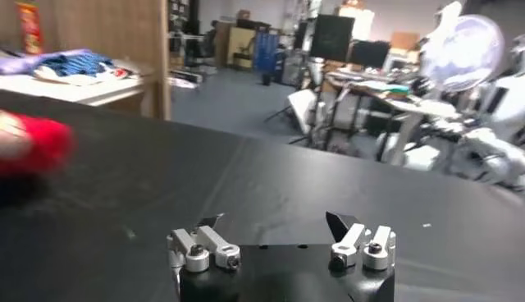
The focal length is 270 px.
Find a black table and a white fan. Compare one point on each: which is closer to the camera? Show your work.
Black table: at (271, 189), depth ≈ 47.0 cm
White fan: at (463, 48), depth ≈ 130.8 cm
Compare the depths: 47.0 < 130.8
Closer: black table
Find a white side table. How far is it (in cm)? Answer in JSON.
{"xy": [82, 89], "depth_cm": 85.8}
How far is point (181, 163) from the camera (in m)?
0.506
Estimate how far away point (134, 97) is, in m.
1.227
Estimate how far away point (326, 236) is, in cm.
37.8
